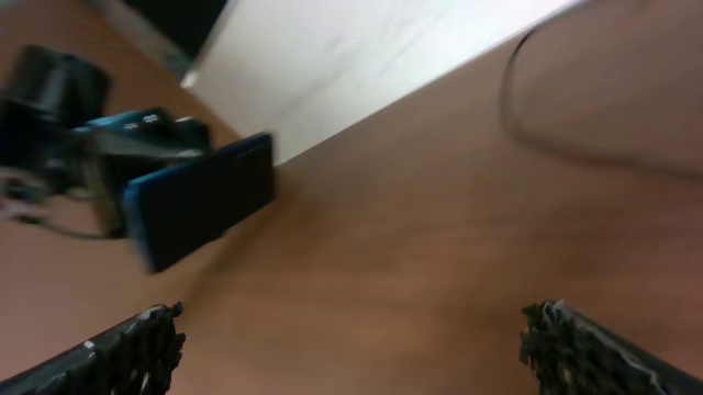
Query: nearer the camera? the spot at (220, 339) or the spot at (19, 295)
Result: spot at (220, 339)
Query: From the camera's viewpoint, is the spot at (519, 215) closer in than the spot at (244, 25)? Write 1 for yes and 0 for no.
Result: 1
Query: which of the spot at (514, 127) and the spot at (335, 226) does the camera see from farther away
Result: spot at (335, 226)
